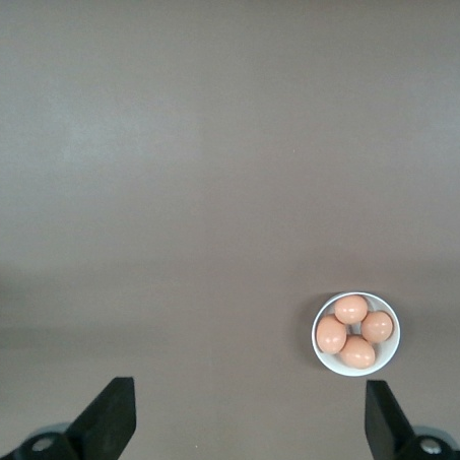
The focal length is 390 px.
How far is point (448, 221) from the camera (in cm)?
54.4
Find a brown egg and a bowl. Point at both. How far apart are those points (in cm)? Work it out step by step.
Brown egg: pixel (356, 354), depth: about 51.7 cm
Bowl: pixel (384, 349), depth: about 53.4 cm
Gap across the image: about 4.1 cm
Depth gap = 53.4 - 51.7 = 1.7 cm
Straight-line distance = sqrt(gap across the image^2 + depth gap^2) = sqrt(4.1^2 + 1.7^2) = 4.4 cm
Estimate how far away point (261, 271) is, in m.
0.557
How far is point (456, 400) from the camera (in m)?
0.585
